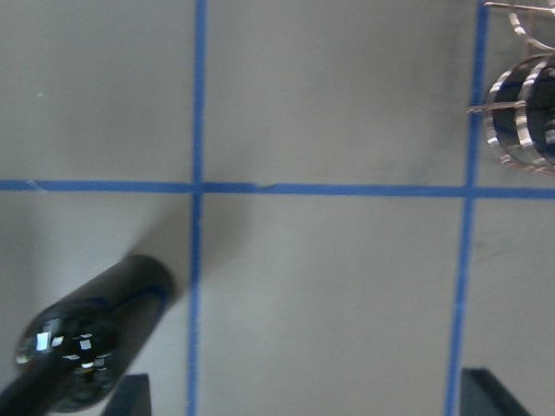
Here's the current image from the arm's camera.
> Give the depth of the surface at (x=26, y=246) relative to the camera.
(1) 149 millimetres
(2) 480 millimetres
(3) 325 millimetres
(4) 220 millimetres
(2) 480 millimetres
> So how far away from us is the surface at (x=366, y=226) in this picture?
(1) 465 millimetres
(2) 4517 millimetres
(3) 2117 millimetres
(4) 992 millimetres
(1) 465 millimetres
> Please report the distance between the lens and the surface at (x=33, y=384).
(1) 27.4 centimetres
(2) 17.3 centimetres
(1) 27.4 centimetres
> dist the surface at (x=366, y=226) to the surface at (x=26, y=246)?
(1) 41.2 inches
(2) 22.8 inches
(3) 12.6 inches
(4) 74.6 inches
(3) 12.6 inches
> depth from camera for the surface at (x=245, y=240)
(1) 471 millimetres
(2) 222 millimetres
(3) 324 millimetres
(1) 471 millimetres
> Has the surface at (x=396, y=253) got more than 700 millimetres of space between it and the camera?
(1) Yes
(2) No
(2) No
